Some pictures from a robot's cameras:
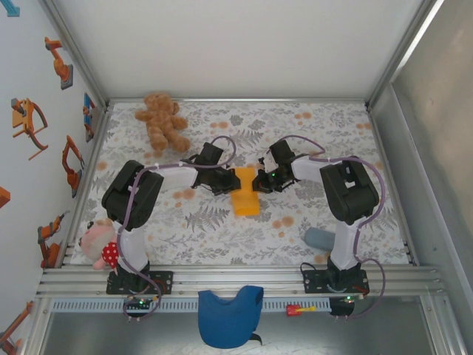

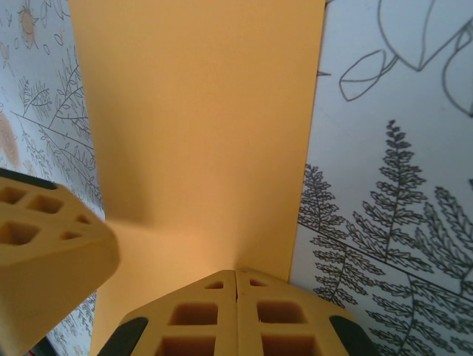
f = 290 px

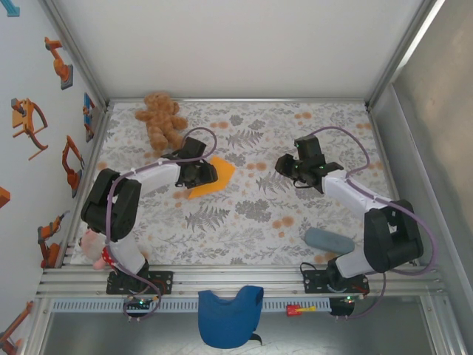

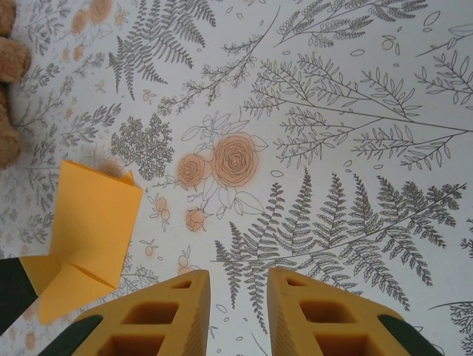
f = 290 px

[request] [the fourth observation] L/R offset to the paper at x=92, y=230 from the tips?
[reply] Laterally, the paper at x=92, y=230 lies away from the gripper tips by 141 mm left.
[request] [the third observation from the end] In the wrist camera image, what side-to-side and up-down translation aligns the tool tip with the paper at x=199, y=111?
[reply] In the wrist camera view, aligning the jaws with the paper at x=199, y=111 takes a move of 11 mm left and 52 mm up.
